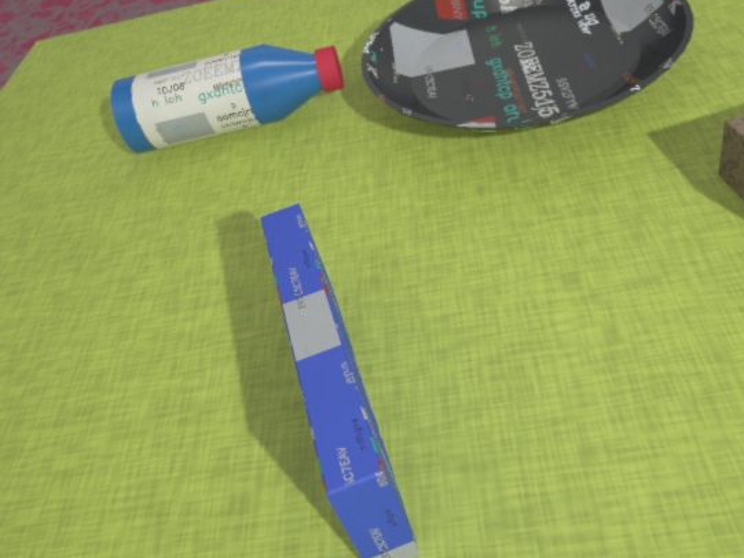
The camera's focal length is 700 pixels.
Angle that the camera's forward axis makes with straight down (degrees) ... 45
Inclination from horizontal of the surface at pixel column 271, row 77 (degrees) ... 58
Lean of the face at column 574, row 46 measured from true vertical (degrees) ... 90
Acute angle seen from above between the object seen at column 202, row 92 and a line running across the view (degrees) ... 4
